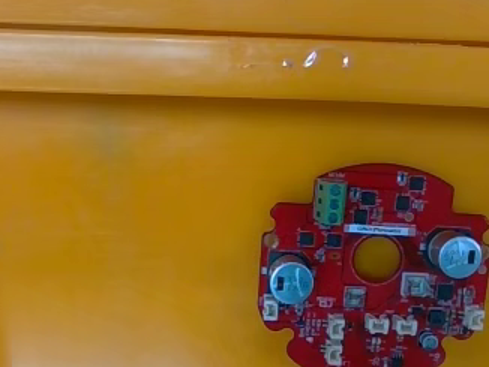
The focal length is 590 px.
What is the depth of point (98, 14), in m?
0.144
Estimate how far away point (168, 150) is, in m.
0.221
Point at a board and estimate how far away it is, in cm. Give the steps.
Position in the image: (374, 274)
Edges: (260, 269), (487, 282)
Size in the image = √((487 - 260)² + (282 - 269)²) = 227 px
Actual size ≈ 9.0 cm
Distance = focal length · actual size / size in the image = 590 · 9.0 / 227 = 23.4 cm
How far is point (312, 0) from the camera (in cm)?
14.4
